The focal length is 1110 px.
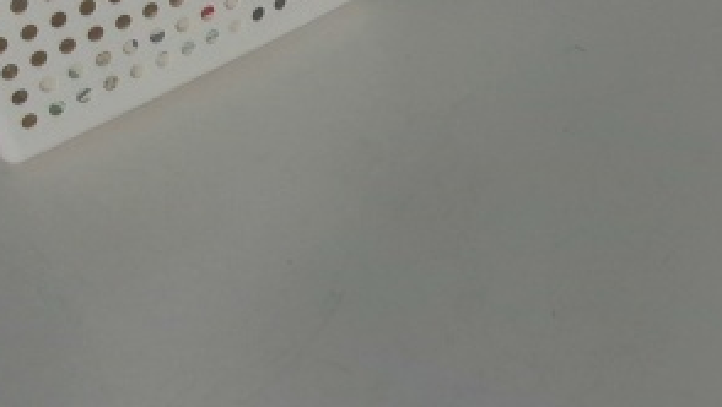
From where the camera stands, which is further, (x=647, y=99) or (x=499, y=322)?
(x=647, y=99)

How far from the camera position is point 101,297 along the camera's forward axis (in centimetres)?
55.8

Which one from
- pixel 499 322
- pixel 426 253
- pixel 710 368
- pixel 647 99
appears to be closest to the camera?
pixel 710 368

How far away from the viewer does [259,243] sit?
57.2cm

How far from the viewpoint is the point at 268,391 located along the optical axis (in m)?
0.51

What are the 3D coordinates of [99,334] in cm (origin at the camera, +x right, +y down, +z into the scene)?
(-12.1, 6.2, 54.1)

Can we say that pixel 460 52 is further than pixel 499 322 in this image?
Yes

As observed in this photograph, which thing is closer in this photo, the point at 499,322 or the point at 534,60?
the point at 499,322

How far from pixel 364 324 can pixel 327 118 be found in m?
0.15

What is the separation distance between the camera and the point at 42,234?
23.41 inches

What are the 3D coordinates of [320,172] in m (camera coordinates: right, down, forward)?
(-0.021, -0.016, 0.607)

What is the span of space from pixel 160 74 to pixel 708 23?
12.89 inches

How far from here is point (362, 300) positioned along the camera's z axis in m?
0.54

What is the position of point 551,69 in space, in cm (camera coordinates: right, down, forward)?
(11.2, -8.0, 65.4)

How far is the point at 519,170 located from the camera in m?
0.59

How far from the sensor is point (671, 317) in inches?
20.06

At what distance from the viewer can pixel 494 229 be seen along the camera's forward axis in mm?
564

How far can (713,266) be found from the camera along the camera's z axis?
53.0 cm

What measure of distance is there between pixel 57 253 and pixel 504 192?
22.7 centimetres

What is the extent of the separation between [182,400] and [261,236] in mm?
104

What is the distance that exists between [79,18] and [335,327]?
0.21 meters

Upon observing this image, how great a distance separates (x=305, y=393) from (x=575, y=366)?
0.402 ft

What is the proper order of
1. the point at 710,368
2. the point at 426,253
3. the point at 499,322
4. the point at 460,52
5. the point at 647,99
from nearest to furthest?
1. the point at 710,368
2. the point at 499,322
3. the point at 426,253
4. the point at 647,99
5. the point at 460,52
